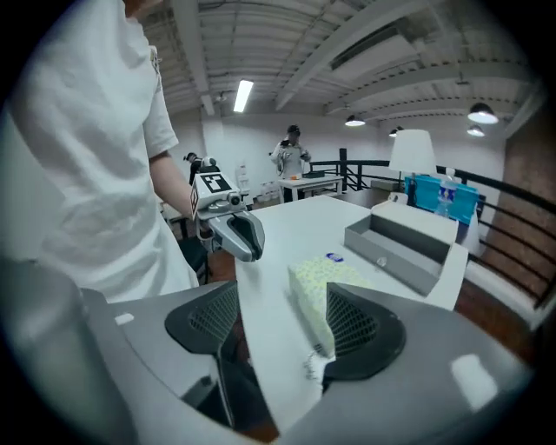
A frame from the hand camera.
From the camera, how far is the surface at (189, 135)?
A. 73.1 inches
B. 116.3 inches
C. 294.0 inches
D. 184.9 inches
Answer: B. 116.3 inches
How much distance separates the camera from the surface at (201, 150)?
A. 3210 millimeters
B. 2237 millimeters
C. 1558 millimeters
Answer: A. 3210 millimeters
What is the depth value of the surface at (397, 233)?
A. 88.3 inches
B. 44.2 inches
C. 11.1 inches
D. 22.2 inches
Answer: C. 11.1 inches
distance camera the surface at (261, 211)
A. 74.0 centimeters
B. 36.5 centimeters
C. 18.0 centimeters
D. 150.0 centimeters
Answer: A. 74.0 centimeters
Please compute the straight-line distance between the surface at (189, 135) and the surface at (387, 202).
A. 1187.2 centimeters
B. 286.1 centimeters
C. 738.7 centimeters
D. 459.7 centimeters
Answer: D. 459.7 centimeters
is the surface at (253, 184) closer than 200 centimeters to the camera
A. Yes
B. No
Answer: B. No
